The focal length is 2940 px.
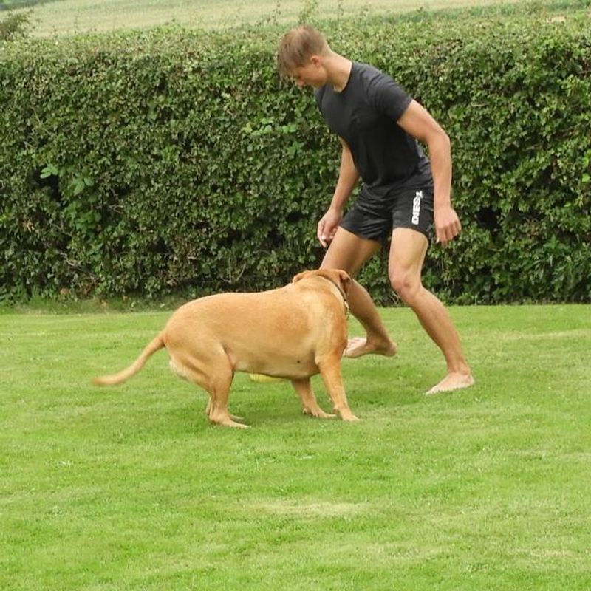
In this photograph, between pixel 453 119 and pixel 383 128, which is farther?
pixel 453 119

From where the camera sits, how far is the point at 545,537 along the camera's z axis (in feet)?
39.7

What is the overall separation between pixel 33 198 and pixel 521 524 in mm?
19083

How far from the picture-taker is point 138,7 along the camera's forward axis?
5266cm

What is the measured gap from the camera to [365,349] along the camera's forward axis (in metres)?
20.2

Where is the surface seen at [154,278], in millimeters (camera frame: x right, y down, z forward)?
(-1472, -182, 30750)

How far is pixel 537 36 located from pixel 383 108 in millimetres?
8828

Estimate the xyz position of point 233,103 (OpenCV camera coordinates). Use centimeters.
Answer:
(-60, -188, 2872)

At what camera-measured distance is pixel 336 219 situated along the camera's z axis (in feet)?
66.2

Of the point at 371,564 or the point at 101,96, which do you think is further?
the point at 101,96

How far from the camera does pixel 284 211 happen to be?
28953mm

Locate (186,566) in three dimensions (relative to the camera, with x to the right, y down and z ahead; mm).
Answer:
(-436, 1087, 11773)

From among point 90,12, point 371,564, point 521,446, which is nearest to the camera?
point 371,564

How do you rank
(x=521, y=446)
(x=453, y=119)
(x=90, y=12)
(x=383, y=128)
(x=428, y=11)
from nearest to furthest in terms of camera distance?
(x=521, y=446) → (x=383, y=128) → (x=453, y=119) → (x=428, y=11) → (x=90, y=12)

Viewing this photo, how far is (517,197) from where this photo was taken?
88.4 feet

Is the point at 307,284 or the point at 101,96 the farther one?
the point at 101,96

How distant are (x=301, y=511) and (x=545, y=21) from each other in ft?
47.7

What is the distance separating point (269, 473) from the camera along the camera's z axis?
14.6 metres

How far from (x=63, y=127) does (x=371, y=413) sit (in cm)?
1320

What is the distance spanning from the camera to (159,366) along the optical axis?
21547 millimetres

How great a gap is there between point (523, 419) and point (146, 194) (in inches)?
536

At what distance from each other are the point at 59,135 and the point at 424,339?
8059 millimetres

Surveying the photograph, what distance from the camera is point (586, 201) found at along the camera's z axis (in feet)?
86.6
